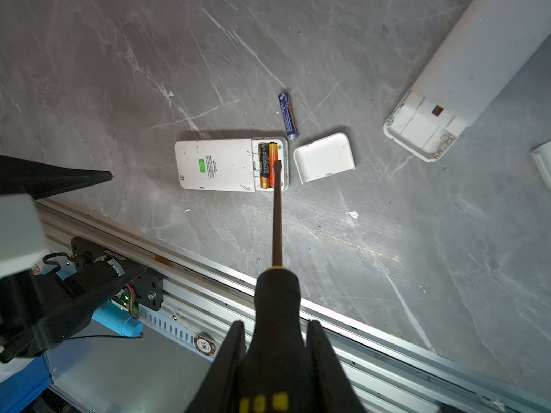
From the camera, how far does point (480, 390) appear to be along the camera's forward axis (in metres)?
0.263

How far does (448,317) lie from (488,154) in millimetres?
159

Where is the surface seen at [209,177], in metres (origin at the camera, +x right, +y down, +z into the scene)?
(-0.078, -0.032, 0.274)

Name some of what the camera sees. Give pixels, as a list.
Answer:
- long screwdriver [277,214]

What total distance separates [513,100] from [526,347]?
0.721 feet

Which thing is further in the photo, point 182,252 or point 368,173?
point 182,252

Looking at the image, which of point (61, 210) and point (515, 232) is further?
point (61, 210)

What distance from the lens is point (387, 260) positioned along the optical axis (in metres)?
0.249

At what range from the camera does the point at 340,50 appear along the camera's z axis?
20.6 cm

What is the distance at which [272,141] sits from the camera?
242mm

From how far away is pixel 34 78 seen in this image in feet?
1.133

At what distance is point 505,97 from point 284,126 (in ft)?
0.597

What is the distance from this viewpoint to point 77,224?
1.424 feet

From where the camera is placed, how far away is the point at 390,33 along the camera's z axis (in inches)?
7.50

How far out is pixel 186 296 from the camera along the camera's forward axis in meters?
0.378

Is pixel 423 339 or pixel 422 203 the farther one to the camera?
pixel 423 339

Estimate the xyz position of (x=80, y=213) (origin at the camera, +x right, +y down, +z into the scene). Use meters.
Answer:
(-0.360, 0.012, 0.428)

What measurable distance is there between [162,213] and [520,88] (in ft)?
1.315
